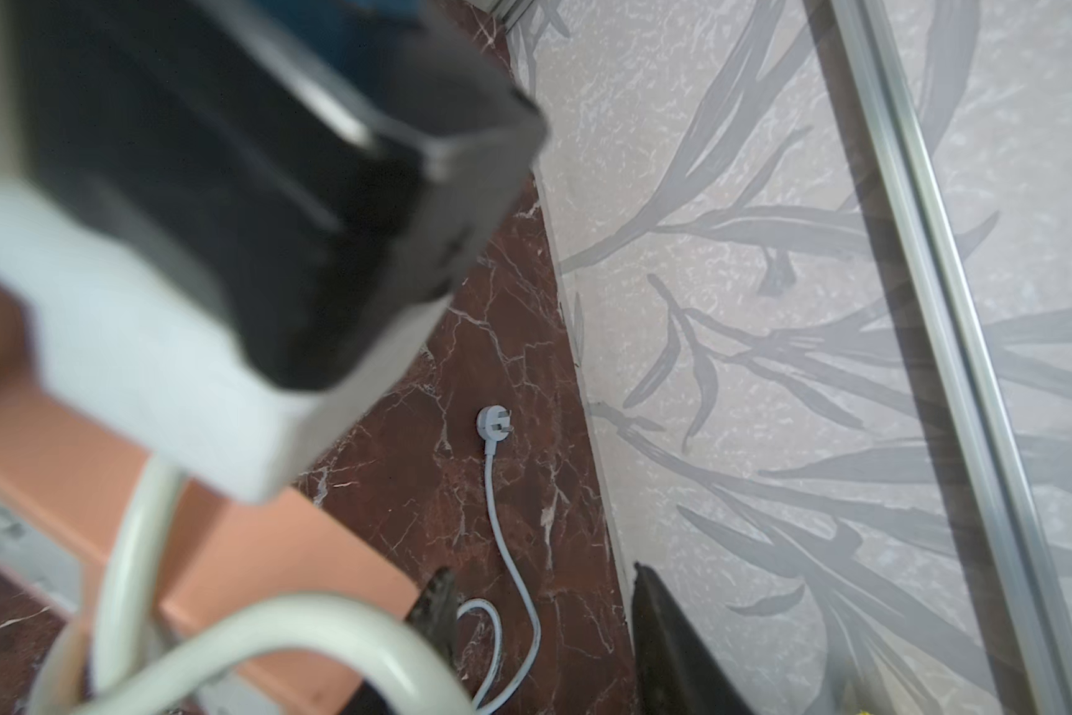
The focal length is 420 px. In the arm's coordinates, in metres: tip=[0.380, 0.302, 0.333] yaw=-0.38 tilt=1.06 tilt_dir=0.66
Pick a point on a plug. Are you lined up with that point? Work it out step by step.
Plug: pixel (496, 428)
Spot straight below the gripper: (256, 541)
Error right in the image: about 0.195 m
Error up in the image: about 0.104 m
Image right, in the arm's axes = (cos(yaw), sin(yaw)) = (cos(-0.38), sin(-0.38)) = (0.929, -0.371)
Image up, in the arm's axes = (-sin(yaw), cos(yaw)) = (0.371, 0.929)
Move = error right * image right + error up * image up = 0.195 * (0.929, -0.371) + 0.104 * (0.371, 0.929) = (0.220, 0.024) m
Target = tip + move = (0.380, 0.302) + (0.220, 0.024) = (0.600, 0.326) m
Length of the move = sqrt(0.220^2 + 0.024^2) = 0.221 m
Lined up (within 0.02 m)? 0.221 >= 0.02, so no
